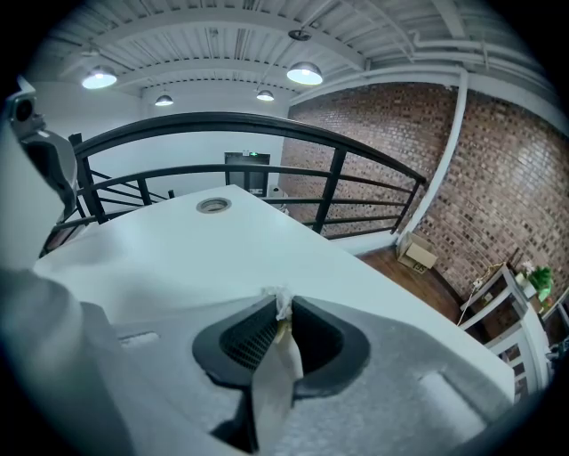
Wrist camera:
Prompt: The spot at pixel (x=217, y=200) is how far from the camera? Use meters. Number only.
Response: 0.252

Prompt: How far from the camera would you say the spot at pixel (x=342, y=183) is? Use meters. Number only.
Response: 2.687

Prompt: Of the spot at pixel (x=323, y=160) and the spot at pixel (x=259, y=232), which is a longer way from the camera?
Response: spot at pixel (x=323, y=160)

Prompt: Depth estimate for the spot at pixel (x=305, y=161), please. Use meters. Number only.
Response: 3.910

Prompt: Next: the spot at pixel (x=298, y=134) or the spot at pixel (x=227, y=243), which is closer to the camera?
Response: spot at pixel (x=227, y=243)

